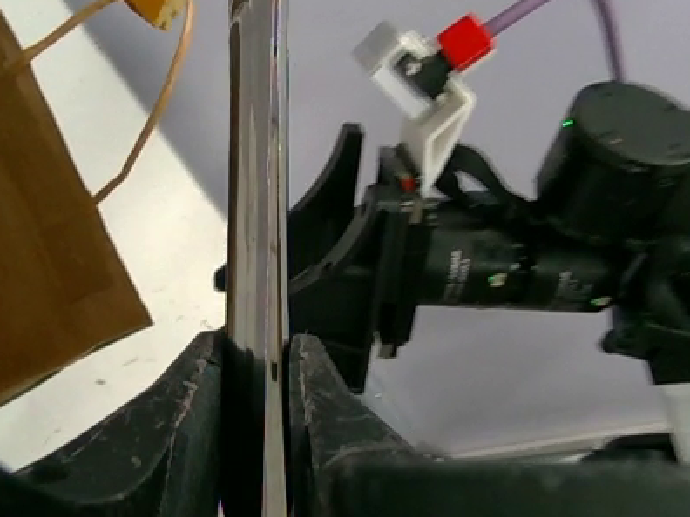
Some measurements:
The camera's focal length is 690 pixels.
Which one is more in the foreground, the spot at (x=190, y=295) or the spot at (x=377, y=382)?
spot at (x=190, y=295)
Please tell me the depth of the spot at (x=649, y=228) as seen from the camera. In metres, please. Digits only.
0.328
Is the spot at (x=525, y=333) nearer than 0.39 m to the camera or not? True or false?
False
